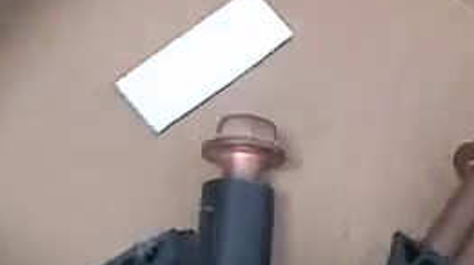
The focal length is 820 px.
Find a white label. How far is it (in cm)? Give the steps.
Location: (206, 60)
Edge pixels: (185, 33), (224, 87)
Size in the image = √((224 − 185)² + (87 − 33)²) = 67 px
Real size ≈ 1.8 cm
Depth = focal length × real size / size in the image = 820 × 1.8 / 67 = 22.0 cm
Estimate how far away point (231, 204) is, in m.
0.194
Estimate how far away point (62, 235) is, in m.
0.190
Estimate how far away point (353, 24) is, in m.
0.236
